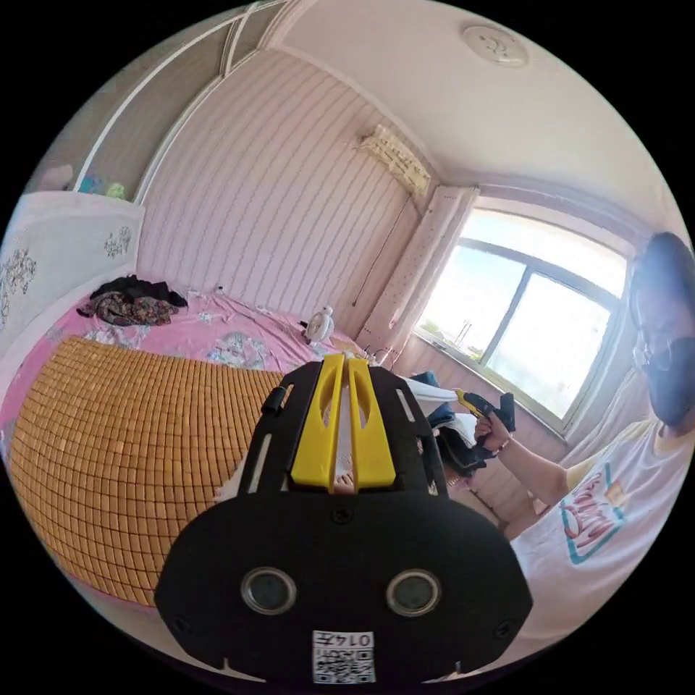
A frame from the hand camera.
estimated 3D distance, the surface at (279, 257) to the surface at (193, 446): 1.66 metres
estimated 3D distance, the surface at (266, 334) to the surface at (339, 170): 1.61 metres
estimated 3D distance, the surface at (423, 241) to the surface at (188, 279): 2.40 metres
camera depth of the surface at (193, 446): 0.41 metres
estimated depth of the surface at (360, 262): 2.08 metres
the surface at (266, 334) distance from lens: 1.26 metres
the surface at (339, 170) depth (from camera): 1.40 metres
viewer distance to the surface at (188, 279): 1.30 metres
